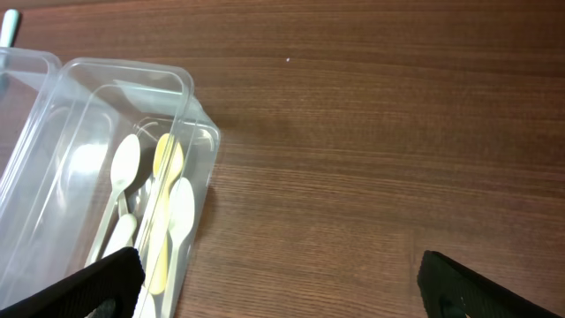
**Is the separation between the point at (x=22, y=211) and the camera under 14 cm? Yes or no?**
No

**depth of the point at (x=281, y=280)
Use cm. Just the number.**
26.3

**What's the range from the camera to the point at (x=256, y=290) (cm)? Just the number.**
26.4

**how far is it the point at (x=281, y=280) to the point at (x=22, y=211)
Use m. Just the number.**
0.240

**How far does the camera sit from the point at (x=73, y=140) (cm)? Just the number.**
27.9

